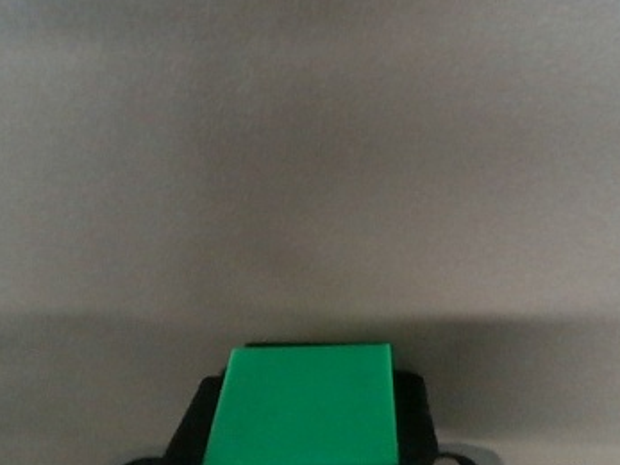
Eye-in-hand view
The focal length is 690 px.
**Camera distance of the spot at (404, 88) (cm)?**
About 12.3 cm.

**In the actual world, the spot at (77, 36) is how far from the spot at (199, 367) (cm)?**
About 7.5 cm.

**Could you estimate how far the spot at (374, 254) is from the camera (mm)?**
About 140 mm.

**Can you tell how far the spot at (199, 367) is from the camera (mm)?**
About 158 mm.

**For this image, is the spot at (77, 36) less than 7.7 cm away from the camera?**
No.

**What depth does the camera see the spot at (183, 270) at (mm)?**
About 147 mm.

